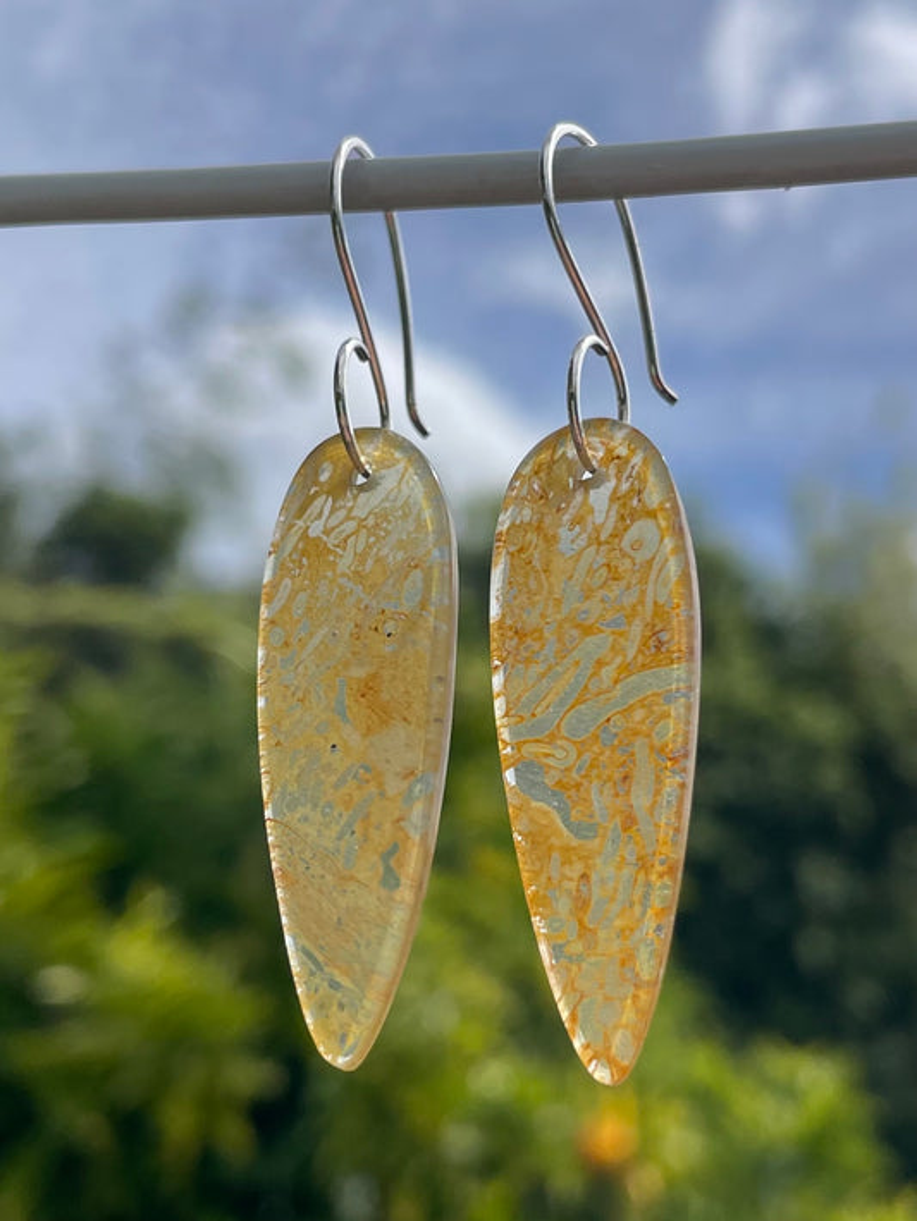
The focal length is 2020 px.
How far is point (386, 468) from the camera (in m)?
0.126
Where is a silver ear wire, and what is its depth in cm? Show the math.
Pixel: (362, 308)
Opposite edges: (348, 136), (365, 473)
Size in the image = √((365 − 348)² + (473 − 136)²) = 337 px
Physical size ≈ 2.1 cm
Distance = focal length × physical size / size in the image = 2020 × 2.1 / 337 = 12.6 cm
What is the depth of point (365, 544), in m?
0.125
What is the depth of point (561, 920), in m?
0.123
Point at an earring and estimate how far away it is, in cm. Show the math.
Pixel: (594, 695)
Opposite edges: (580, 131), (608, 1080)
Size in the image = √((608 − 580)² + (1080 − 131)²) = 949 px
Physical size ≈ 5.7 cm
Distance = focal length × physical size / size in the image = 2020 × 5.7 / 949 = 12.1 cm
